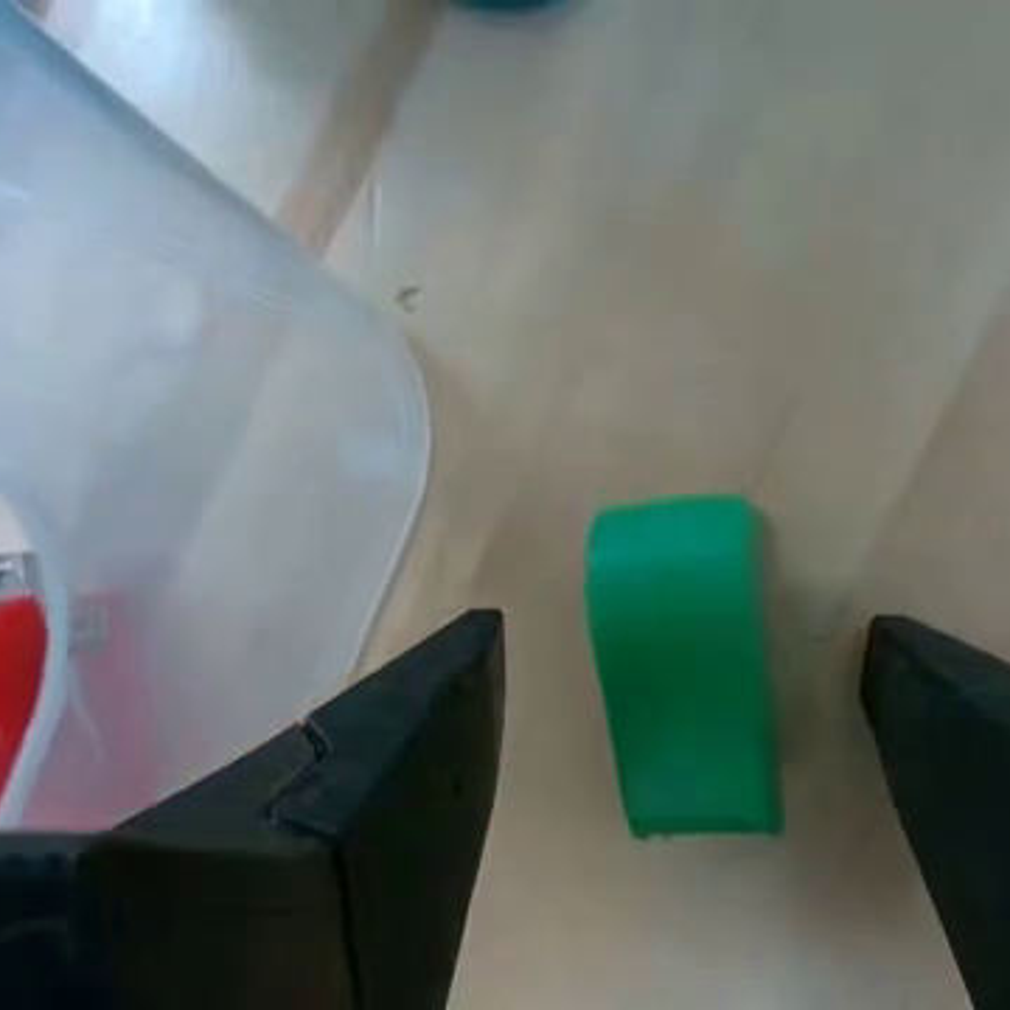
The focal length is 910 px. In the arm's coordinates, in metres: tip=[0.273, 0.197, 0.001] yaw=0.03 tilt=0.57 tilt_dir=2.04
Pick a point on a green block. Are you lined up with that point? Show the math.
Green block: pixel (683, 666)
Where the gripper would land: (696, 671)
Gap right in the picture ≈ 0.003 m
Gap up in the picture ≈ 0.001 m
Picture right, in the arm's axes = (cos(yaw), sin(yaw)) = (cos(0.03), sin(0.03)) = (1.000, 0.030)
Picture up, in the arm's axes = (-sin(yaw), cos(yaw)) = (-0.030, 1.000)
Move = gap right × picture right + gap up × picture up = 0.003 × (1.000, 0.030) + 0.001 × (-0.030, 1.000) = (0.003, 0.001) m
Goal = tip + move = (0.273, 0.197) + (0.003, 0.001) = (0.276, 0.198) m
Length of the move = √(0.003² + 0.001²) = 0.003 m
Lined up (within 0.02 m)? 0.003 < 0.02, so yes
